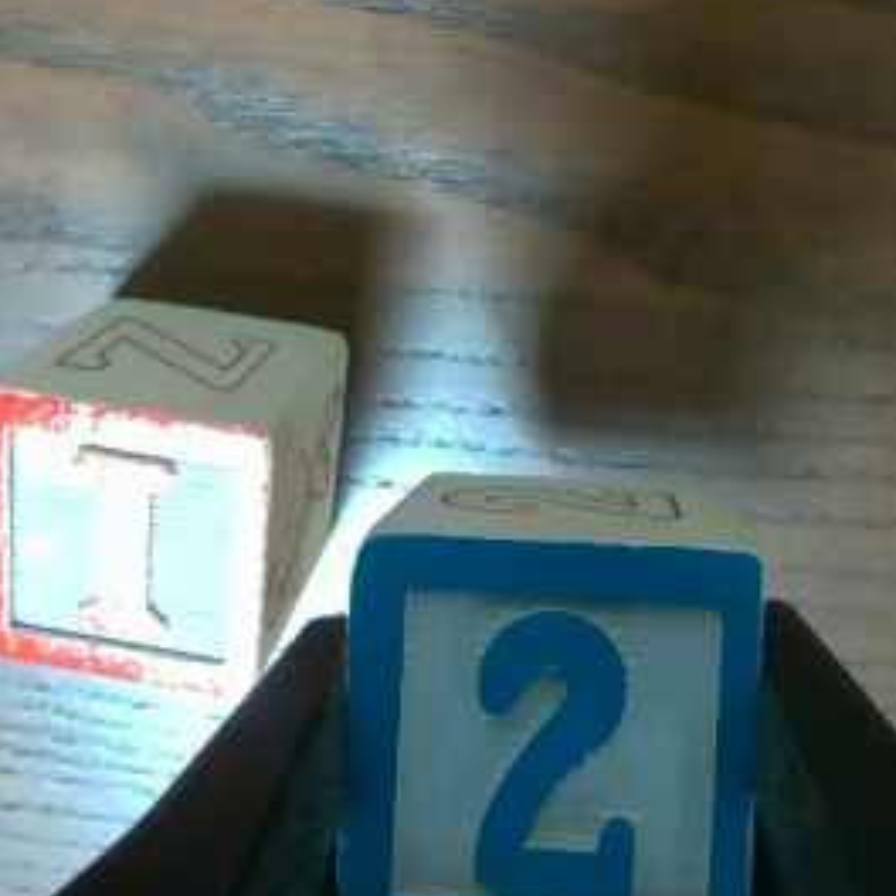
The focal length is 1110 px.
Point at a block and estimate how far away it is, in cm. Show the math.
Pixel: (558, 599)
Endpoints: (350, 689), (754, 707)
Span in the image = sqrt((754 - 350)**2 + (707 - 689)**2) = 404 px
Real span ~ 2.8 cm
Depth = focal length * real span / span in the image = 1110 * 2.8 / 404 = 7.7 cm
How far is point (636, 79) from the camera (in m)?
0.120
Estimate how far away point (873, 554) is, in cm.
13.3
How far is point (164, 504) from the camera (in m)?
0.104
